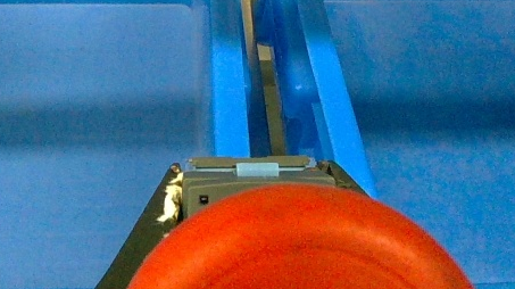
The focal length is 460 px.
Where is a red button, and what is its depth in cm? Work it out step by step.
Position in the image: (304, 272)
Endpoints: (143, 261), (455, 261)
Apparent size = 455 - 143 = 312 px
Actual size ≈ 4.6 cm
Depth = focal length · actual size / apparent size = 460 · 4.6 / 312 = 6.8 cm
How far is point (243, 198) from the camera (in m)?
0.073
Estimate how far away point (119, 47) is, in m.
0.435
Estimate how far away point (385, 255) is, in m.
0.066
